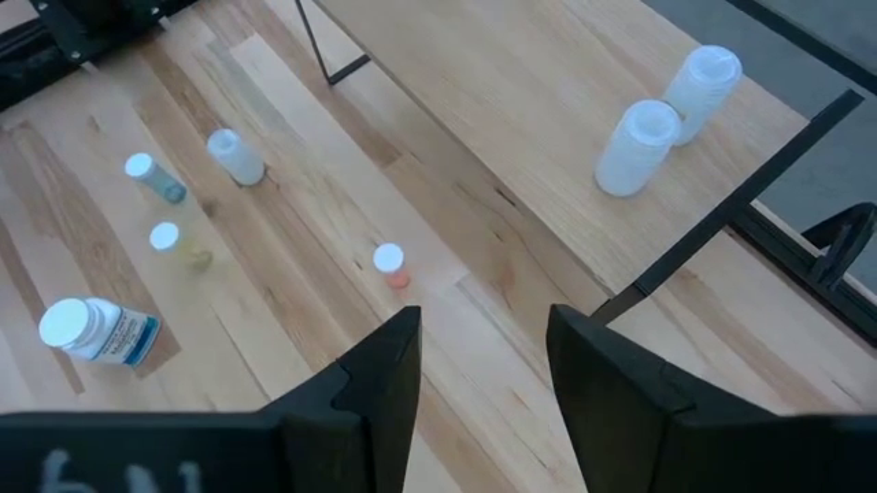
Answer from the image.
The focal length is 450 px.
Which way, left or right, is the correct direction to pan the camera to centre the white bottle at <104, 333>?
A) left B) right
A
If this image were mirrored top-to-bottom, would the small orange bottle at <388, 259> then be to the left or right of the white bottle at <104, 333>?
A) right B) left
A
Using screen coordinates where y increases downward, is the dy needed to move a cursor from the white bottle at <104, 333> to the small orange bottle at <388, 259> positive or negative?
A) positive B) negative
B
